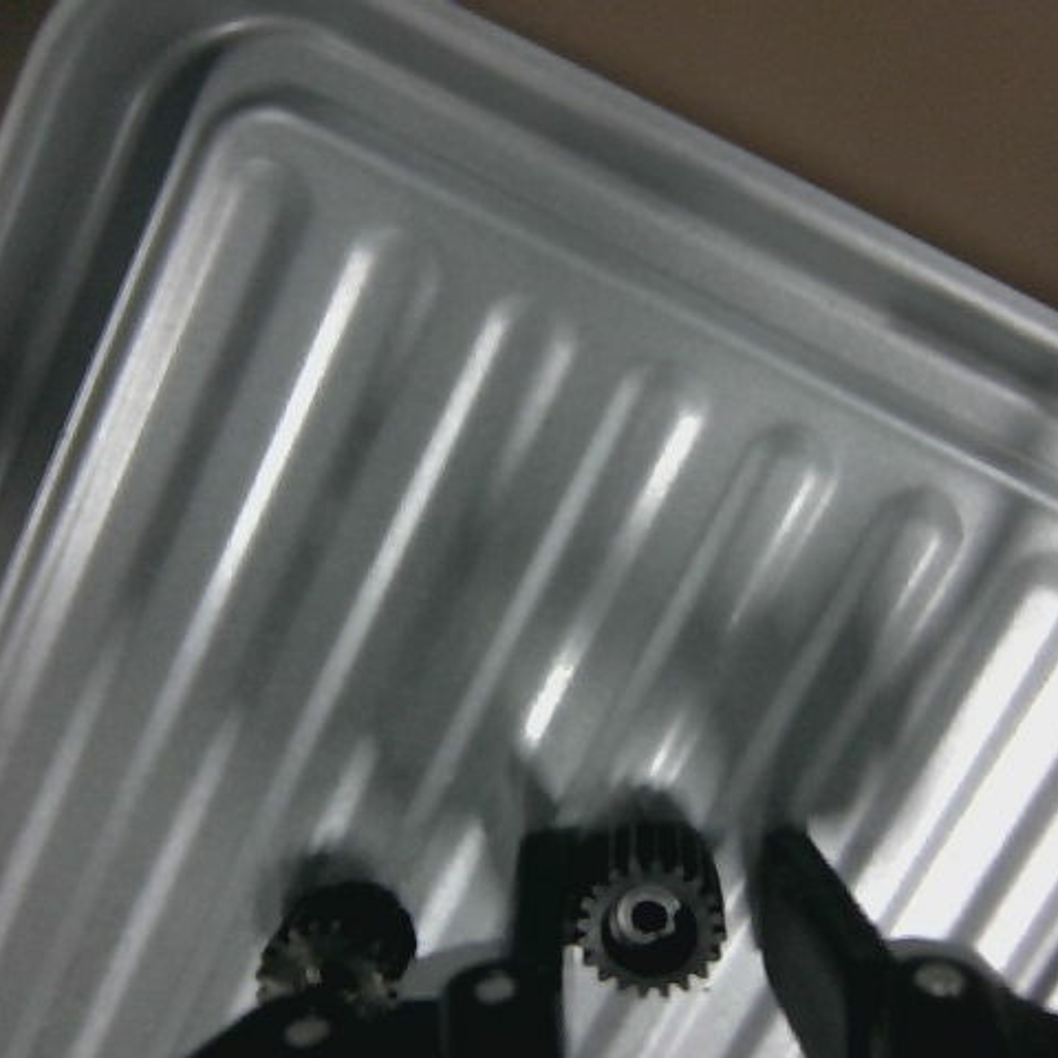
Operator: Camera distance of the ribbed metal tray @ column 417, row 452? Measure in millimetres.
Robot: ~148 mm
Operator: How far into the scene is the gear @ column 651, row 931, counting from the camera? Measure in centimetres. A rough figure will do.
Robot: ~15 cm
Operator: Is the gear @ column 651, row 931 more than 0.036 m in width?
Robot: no
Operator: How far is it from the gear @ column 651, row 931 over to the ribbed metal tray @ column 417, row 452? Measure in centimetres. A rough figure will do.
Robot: ~8 cm
